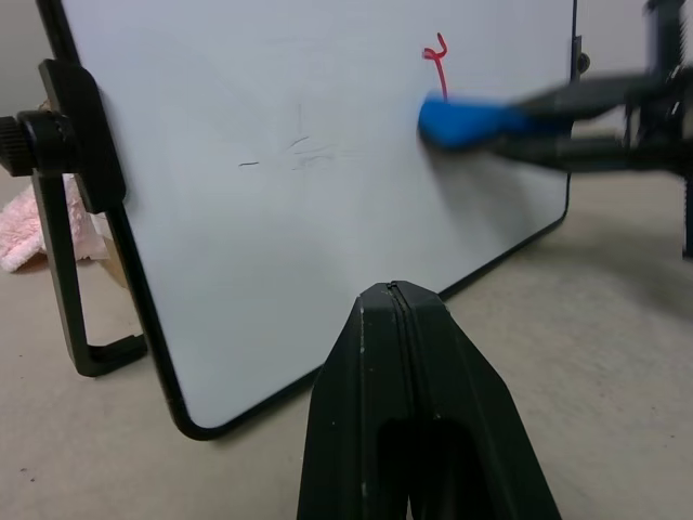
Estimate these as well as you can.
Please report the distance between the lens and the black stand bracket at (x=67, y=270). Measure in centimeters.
13.7
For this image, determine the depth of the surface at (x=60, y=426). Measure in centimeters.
17.1
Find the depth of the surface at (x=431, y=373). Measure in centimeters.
6.3
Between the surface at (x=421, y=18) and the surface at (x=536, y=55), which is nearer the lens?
surface at (x=421, y=18)
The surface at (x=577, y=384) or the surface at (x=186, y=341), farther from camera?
surface at (x=577, y=384)
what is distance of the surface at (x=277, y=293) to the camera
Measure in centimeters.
14.8
